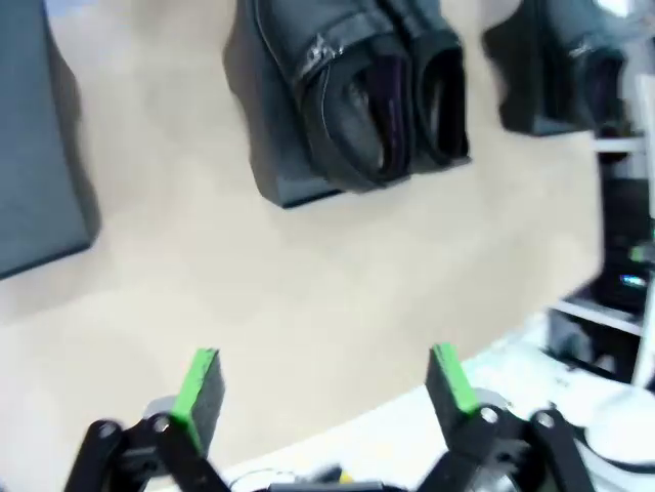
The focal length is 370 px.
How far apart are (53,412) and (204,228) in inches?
11.56

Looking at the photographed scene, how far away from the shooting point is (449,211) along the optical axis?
498mm

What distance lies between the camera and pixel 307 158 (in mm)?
328

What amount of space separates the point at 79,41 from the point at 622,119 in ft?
2.397

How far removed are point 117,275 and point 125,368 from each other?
4.18 inches

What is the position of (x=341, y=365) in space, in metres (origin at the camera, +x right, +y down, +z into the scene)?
(0.018, 0.146, 0.464)

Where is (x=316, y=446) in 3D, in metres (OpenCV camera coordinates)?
(-0.019, 0.363, 0.629)

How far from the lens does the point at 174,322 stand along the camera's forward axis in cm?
37.6

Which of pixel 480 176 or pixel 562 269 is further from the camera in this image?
pixel 562 269

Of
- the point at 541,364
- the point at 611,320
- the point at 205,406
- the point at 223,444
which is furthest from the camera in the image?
the point at 611,320

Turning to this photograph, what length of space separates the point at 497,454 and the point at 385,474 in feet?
2.487

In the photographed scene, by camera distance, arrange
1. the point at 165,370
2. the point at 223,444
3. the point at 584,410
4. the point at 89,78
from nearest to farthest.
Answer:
the point at 89,78 < the point at 165,370 < the point at 223,444 < the point at 584,410

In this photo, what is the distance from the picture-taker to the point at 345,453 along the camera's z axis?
0.656 meters

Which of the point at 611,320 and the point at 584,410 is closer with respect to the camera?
the point at 584,410

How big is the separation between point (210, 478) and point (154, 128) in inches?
14.04

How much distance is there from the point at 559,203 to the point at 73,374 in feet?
2.651

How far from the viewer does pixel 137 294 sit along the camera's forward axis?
0.357 m

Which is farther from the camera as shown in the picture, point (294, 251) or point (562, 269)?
point (562, 269)

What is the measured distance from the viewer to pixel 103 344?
13.61 inches

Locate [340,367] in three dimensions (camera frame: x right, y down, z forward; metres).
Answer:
(0.017, 0.149, 0.463)

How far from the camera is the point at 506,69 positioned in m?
0.470

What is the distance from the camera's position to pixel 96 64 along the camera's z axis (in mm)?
305

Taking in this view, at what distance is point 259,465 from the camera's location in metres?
0.587
